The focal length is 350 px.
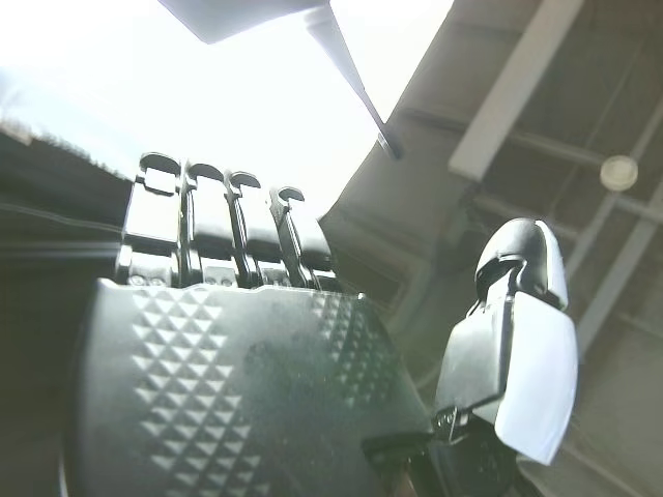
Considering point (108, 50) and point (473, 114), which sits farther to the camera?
point (473, 114)

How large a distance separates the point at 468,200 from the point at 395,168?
47.1 cm

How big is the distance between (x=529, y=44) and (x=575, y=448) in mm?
2387

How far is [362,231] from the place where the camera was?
7.002ft

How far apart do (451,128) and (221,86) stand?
6.045 feet

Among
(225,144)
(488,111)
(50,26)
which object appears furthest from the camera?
(488,111)

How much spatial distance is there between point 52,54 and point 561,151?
2269 mm

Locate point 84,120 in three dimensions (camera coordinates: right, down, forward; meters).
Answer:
(-0.277, -0.164, 0.361)

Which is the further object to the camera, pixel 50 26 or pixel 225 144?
pixel 225 144

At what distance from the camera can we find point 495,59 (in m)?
1.93

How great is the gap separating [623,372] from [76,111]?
270.0cm

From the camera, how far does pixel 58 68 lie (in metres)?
0.32

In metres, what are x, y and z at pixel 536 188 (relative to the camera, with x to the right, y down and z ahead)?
(1.131, -0.489, 1.994)

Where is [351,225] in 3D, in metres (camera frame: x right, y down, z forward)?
(0.060, -0.295, 2.146)

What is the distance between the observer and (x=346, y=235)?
7.057 ft

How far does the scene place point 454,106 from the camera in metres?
1.97

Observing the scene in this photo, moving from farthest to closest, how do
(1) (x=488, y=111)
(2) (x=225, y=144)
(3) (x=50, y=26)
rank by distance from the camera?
(1) (x=488, y=111), (2) (x=225, y=144), (3) (x=50, y=26)

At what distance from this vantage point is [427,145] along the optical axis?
201.6 centimetres

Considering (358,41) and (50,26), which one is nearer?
(50,26)

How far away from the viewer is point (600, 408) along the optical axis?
6.660ft

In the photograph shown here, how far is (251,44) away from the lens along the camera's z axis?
1.354 ft

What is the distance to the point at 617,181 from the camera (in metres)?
1.76

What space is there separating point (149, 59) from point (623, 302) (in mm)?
2561
